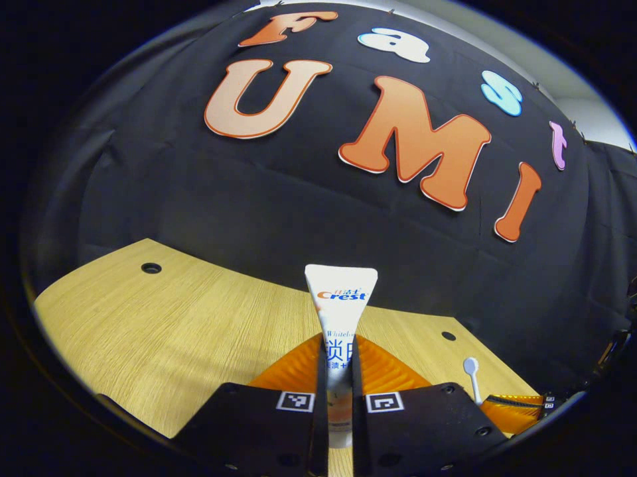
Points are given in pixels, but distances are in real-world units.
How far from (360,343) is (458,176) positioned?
55.4 cm

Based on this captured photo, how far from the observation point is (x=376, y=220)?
1.692 feet

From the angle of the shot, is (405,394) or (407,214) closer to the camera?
(405,394)

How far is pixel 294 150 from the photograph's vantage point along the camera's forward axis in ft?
1.55

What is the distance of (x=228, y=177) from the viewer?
1.624ft

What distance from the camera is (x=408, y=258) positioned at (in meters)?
0.54

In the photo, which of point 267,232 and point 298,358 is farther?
point 267,232

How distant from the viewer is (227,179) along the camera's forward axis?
496 mm

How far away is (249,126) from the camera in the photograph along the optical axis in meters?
0.45

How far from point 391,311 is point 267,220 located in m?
0.48

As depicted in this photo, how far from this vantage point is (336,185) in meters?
0.49

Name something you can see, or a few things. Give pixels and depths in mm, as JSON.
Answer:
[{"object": "white toothpaste tube", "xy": [340, 298], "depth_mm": 133}]

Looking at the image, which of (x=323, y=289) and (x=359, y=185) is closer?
(x=323, y=289)

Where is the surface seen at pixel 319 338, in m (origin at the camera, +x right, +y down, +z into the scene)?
(0.000, 0.077, 0.130)

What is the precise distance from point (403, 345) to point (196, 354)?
1.523 feet

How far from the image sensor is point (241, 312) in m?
0.42

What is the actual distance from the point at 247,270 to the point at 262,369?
0.34 meters

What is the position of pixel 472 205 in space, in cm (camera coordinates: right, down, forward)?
(44.1, -11.2, 49.2)
